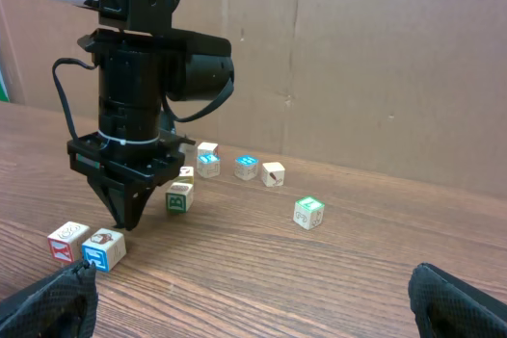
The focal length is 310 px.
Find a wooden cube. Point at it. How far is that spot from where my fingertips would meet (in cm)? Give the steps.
Where the fingertips would meet: pixel (259, 278), depth ≈ 9.5 cm
Wooden cube: pixel (66, 240), depth ≈ 33.0 cm
Forward = object depth - fingertip depth = 33.0 - 9.5 = 23.5 cm
Right of the fingertips ≈ -20.5 cm
Down from the fingertips ≈ 4.7 cm
Straight-line distance = sqrt(forward^2 + right^2 + down^2) = sqrt(23.5^2 + (-20.5)^2 + 4.7^2) = 31.5 cm
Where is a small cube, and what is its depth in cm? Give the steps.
Pixel: (105, 245)
Opposite edges: (93, 236), (119, 260)
Size in the image = sqrt((119 - 93)^2 + (260 - 236)^2) = 35 px
Physical size ≈ 3.9 cm
Depth = focal length * physical size / size in the image = 310 * 3.9 / 35 = 34.5 cm
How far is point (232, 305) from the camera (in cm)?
30.7
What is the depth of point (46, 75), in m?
0.843
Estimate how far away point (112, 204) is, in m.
0.329
